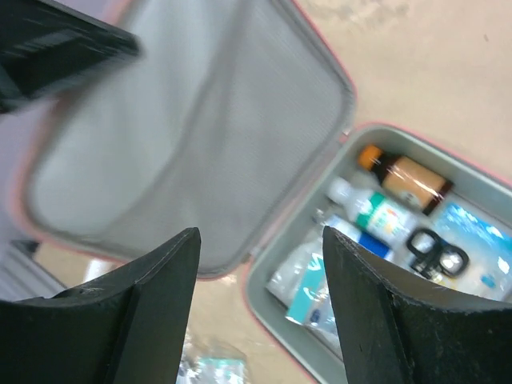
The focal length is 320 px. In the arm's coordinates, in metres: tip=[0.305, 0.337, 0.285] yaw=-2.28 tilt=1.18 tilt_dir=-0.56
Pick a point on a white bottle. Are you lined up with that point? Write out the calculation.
White bottle: at (374, 212)
Where the gripper would land, going straight down: (338, 267)
Error right in the picture ≈ 0.049 m
Error up in the picture ≈ 0.055 m
Picture right, in the arm's axes = (cos(yaw), sin(yaw)) = (cos(-2.28), sin(-2.28)) = (-0.651, -0.759)
Picture up, in the arm's axes = (-sin(yaw), cos(yaw)) = (0.759, -0.651)
Move = error right × picture right + error up × picture up = 0.049 × (-0.651, -0.759) + 0.055 × (0.759, -0.651) = (0.010, -0.073) m
New position = tip + move = (0.305, 0.337) + (0.010, -0.073) = (0.315, 0.264) m
Length of the move = √(0.010² + (-0.073)²) = 0.074 m
Lined up (within 0.02 m)? 0.074 ≥ 0.02, so no
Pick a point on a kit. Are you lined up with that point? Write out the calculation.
Kit: at (225, 135)
Where the gripper would land, going straight down: (338, 267)
Error right in the picture ≈ -0.061 m
Error up in the picture ≈ 0.100 m
Picture right, in the arm's axes = (cos(yaw), sin(yaw)) = (cos(-2.28), sin(-2.28)) = (-0.651, -0.759)
Picture up, in the arm's axes = (-sin(yaw), cos(yaw)) = (0.759, -0.651)
Move = error right × picture right + error up × picture up = -0.061 × (-0.651, -0.759) + 0.100 × (0.759, -0.651) = (0.116, -0.019) m
New position = tip + move = (0.305, 0.337) + (0.116, -0.019) = (0.421, 0.318) m
Length of the move = √(0.116² + (-0.019)²) = 0.118 m
Lined up (within 0.02 m)? 0.118 ≥ 0.02, so no
